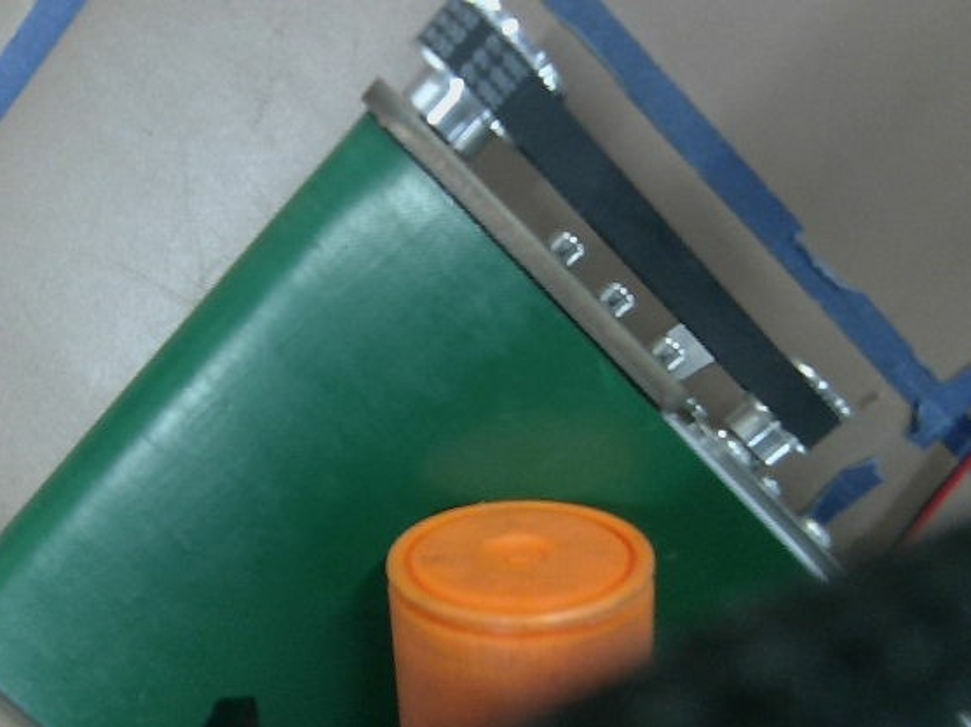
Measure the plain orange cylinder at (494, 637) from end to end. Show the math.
Real size ≈ 4.5 cm
Edges: (395, 646), (652, 623)
Size in the image = √((652 − 395)² + (646 − 623)²) = 258 px
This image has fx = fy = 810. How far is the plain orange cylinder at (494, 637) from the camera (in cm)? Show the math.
Depth = focal length × real size ÷ size in the image = 810 × 4.5 ÷ 258 = 14.1 cm
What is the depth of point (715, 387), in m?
0.185
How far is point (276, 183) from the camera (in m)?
0.217
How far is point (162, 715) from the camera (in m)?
0.180
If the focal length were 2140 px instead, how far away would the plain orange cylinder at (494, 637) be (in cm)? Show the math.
Depth = focal length × real size ÷ size in the image = 2140 × 4.5 ÷ 258 = 37.3 cm
